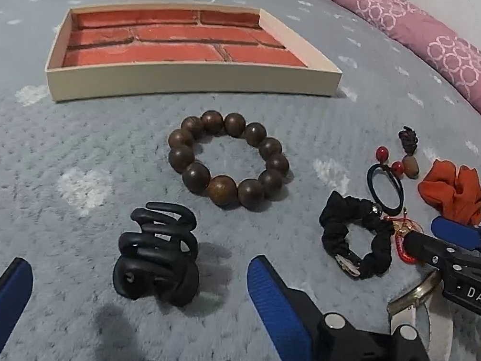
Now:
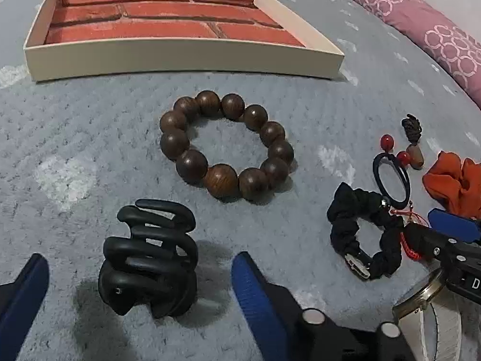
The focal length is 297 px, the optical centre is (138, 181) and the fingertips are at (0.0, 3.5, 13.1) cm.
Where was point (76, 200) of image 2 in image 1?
[94, 207]
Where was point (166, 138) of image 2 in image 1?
[174, 153]
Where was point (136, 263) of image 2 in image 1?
[145, 253]
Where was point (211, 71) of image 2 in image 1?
[216, 91]
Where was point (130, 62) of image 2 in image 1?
[142, 84]
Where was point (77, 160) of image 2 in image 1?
[94, 172]
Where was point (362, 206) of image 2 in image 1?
[352, 211]
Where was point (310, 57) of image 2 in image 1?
[309, 76]
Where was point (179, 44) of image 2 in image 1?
[187, 68]
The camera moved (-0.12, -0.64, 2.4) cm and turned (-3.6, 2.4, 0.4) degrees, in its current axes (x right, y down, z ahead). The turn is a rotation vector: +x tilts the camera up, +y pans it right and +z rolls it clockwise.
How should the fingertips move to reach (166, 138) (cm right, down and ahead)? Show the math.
Same point in image 1: (174, 153)
Lens distortion: small
With the camera's turn undone = (174, 153) rotated by (3.6, -2.4, -0.4) degrees = (161, 134)
Parallax in x = 161 − 166 = -5 px, too small to triangulate
Estimated depth ≈ 18.2 cm
Right of the camera = (x − centre x) × depth / focal length = (166 − 138) × 18.2 / 297 = 1.7 cm
Down from the camera = (y − centre y) × depth / focal length = (138 − 181) × 18.2 / 297 = -2.6 cm
Offset = (right, down, depth) − fingertips = (1.7, -2.6, 18.2) − (0.0, 3.5, 13.1) = (1.7, -6.1, 5.1) cm
Between the fingers? no
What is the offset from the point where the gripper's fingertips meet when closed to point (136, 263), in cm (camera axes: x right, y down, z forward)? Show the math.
Same point in image 1: (145, 253)
Lens distortion: small
With the camera's turn undone = (145, 253) rotated by (3.6, -2.4, -0.4) degrees = (133, 233)
Parallax in y = 233 − 263 = -30 px
Pixels from centre = 233 − 181 = 52 px
Depth = (focal length × move down − pixels from centre × move ahead) / parallax = (297 × (-0.64) − 52 × 2.4) / (-30) = (-190.08 − 124.8) / (-30) = -314.88 / (-30) = 10.5 cm
Right of the camera = (x − centre x) × depth / focal length = (136 − 138) × 10.5 / 297 = -0.1 cm
Down from the camera = (y − centre y) × depth / focal length = (263 − 181) × 10.5 / 297 = 2.9 cm
Offset = (right, down, depth) − fingertips = (-0.1, 2.9, 10.5) − (0.0, 3.5, 13.1) = (-0.1, -0.6, -2.6) cm
Between the fingers? maybe
